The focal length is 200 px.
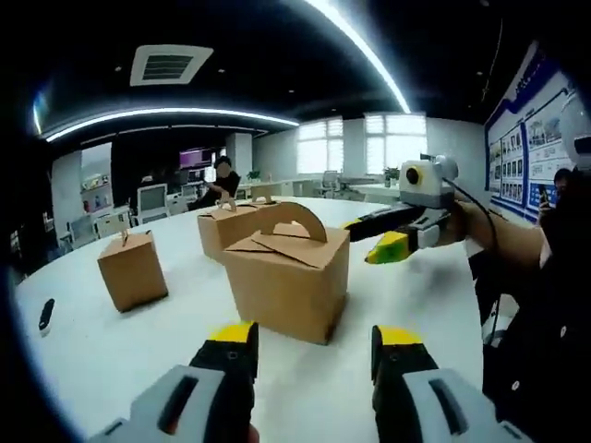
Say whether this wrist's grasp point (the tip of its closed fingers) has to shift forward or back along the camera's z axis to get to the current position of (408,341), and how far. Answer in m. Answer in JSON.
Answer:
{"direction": "back", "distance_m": 0.047}

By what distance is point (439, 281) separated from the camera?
0.244 m

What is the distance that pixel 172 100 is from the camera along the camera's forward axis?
211.9cm

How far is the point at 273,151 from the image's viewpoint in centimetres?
599.1

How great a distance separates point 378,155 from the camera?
173.89 inches

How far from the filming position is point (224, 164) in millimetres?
2349

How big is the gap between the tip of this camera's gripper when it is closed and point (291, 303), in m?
0.031

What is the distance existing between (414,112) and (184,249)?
16.917 ft

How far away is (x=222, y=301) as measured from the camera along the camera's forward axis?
223 millimetres

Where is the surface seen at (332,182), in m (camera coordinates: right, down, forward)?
(0.590, -1.434, 4.959)

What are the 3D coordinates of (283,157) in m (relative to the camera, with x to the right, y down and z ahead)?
(-0.879, -2.563, 5.876)

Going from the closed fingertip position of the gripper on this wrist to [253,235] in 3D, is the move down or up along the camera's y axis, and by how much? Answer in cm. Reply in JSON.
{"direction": "up", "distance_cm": 5.2}

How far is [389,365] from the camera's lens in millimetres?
64

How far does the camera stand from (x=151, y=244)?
0.642 ft

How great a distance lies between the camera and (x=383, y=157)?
4349mm

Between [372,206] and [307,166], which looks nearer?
[372,206]

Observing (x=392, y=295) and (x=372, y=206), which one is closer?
(x=392, y=295)

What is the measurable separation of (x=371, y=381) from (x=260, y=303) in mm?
119

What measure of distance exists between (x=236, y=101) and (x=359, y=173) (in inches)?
136.59

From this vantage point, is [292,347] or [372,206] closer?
[292,347]

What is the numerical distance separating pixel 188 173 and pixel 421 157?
474.2 centimetres

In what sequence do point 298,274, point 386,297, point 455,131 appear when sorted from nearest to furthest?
1. point 298,274
2. point 386,297
3. point 455,131

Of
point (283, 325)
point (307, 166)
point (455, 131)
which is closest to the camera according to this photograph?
point (283, 325)

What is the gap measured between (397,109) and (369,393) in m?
5.246

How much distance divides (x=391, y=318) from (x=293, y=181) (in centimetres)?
472.5

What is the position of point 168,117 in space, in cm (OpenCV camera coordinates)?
(-326.2, -274.8, 295.1)

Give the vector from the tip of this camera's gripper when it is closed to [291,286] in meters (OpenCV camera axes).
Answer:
(-0.012, -0.013, 0.021)
